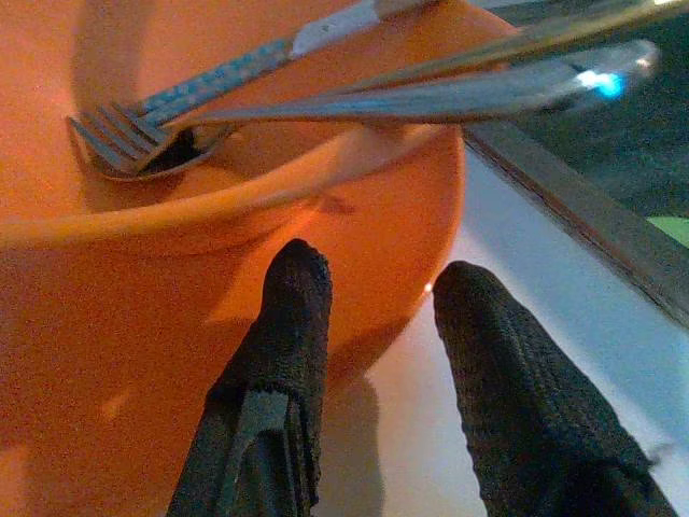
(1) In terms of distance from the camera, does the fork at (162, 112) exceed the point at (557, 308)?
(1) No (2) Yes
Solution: 2
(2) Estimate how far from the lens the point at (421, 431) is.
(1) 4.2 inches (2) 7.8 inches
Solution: 1
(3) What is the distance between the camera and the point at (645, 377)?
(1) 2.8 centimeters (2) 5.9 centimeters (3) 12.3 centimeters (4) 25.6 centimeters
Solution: 3
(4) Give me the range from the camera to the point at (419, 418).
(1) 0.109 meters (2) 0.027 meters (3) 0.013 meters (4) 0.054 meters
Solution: 1
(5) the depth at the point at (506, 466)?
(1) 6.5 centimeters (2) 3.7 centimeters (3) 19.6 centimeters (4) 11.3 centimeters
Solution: 1
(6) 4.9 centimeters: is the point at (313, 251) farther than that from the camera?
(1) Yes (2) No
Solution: 1
